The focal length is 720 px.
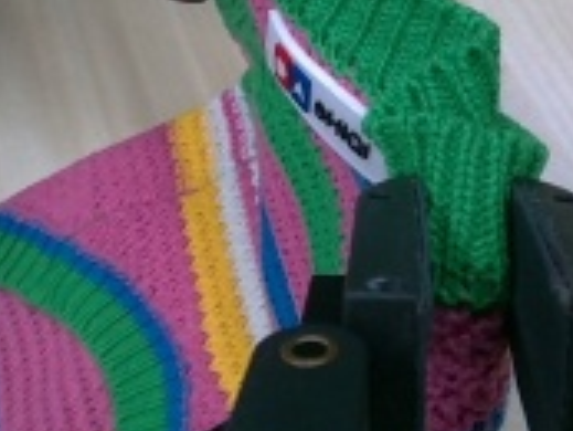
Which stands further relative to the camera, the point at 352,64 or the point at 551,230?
the point at 352,64

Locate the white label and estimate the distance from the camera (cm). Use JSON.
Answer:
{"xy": [326, 117], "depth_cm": 14.3}

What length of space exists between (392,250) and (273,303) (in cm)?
14.2

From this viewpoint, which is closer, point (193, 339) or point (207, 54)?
point (193, 339)

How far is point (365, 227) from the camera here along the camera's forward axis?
0.289 ft

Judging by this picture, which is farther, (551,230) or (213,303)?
(213,303)

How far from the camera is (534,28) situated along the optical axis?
0.258 m

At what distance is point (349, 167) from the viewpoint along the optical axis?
0.147m

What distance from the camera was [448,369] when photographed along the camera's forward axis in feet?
0.314

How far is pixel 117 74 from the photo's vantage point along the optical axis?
0.285 m

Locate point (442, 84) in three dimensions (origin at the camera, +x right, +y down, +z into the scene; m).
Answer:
(0.026, -0.022, 0.115)

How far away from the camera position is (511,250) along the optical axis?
9.8 centimetres

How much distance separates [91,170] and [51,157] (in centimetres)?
2.5

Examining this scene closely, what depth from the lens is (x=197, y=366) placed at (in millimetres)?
224

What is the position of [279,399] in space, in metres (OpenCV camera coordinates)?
(0.000, 0.016, 0.064)

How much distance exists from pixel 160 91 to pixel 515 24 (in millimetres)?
136

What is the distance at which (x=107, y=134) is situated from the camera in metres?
0.275

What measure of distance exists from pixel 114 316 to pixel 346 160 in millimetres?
117
